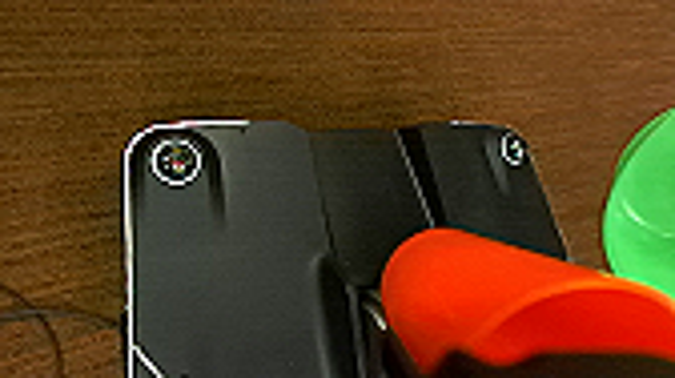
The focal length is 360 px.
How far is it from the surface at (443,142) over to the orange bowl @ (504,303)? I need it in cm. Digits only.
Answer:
50.1
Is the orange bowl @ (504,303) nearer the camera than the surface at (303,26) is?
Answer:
Yes
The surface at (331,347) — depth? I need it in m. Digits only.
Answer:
0.412
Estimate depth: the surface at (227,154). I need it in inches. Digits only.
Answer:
18.1
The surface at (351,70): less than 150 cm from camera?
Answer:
Yes
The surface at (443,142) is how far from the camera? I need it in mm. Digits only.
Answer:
616
